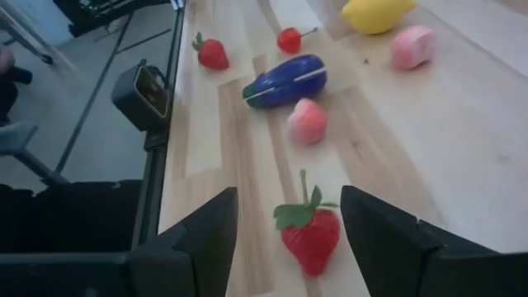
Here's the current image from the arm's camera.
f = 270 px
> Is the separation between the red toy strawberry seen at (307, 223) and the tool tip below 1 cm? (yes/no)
No.
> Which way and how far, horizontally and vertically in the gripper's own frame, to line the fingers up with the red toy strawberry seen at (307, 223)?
1.0 cm right, 2.5 cm down.
